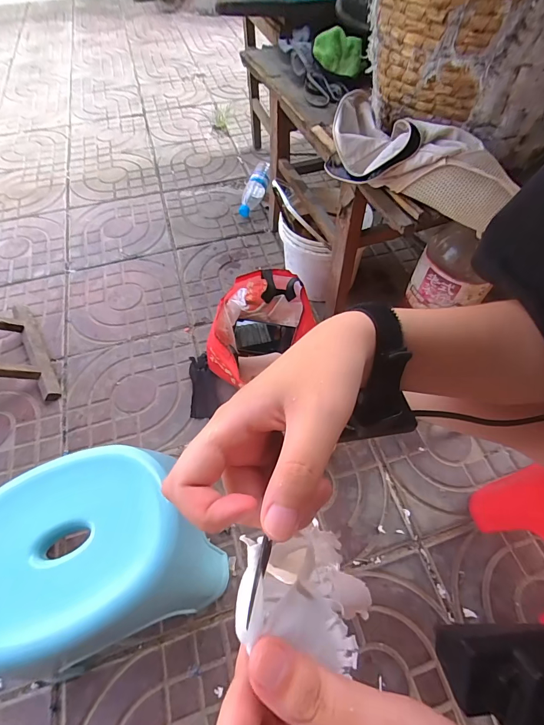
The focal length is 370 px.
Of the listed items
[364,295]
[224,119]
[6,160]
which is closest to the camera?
[364,295]

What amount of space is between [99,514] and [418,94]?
28.31 inches

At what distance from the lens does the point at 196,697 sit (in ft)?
1.900

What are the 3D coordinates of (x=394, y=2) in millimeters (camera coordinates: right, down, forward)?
(159, -467, 461)

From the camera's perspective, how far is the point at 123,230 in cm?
118.3

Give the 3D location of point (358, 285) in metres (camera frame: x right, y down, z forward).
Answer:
(0.245, -0.217, 1.015)

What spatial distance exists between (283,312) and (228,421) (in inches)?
25.92

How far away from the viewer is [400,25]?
46.5 centimetres

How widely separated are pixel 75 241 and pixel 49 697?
109.5 centimetres

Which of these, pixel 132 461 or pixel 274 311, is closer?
pixel 132 461

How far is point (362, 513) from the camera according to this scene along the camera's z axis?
2.278 ft

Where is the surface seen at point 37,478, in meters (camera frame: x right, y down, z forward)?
(-0.312, 0.154, 0.502)

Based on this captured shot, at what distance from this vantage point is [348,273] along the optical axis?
75.2 centimetres

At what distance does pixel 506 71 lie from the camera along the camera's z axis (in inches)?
16.41

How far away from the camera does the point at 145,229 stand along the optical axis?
119.2 cm

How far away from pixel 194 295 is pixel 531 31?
82.0cm

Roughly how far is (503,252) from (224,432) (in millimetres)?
250

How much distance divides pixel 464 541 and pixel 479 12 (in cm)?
76.9

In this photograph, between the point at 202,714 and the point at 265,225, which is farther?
the point at 265,225

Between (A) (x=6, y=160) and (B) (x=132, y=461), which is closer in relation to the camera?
(B) (x=132, y=461)

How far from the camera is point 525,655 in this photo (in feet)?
0.589

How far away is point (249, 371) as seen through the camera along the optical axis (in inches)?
28.41

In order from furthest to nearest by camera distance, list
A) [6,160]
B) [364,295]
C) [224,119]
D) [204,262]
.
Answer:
[224,119]
[6,160]
[204,262]
[364,295]
